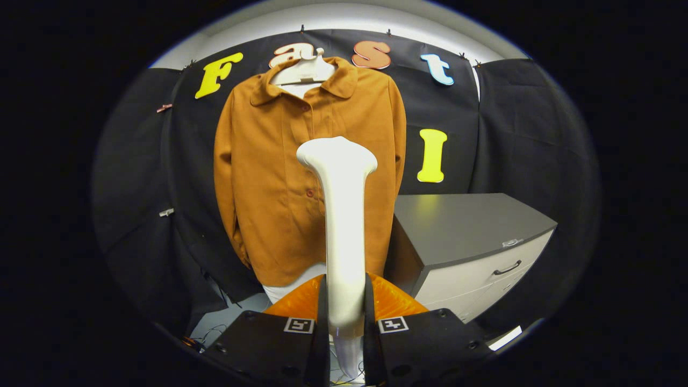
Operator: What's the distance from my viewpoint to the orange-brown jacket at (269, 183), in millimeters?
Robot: Depth: 338 mm.
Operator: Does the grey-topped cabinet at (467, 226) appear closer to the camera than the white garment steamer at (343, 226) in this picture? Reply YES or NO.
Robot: NO
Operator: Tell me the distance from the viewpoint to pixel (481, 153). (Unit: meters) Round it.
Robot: 0.77 m, roughly.
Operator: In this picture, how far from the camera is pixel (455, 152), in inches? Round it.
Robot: Close to 31 in.
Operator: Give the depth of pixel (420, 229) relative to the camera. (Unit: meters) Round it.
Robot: It's roughly 0.31 m from the lens.
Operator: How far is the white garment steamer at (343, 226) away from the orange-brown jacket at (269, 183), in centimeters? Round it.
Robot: Estimated: 27 cm.
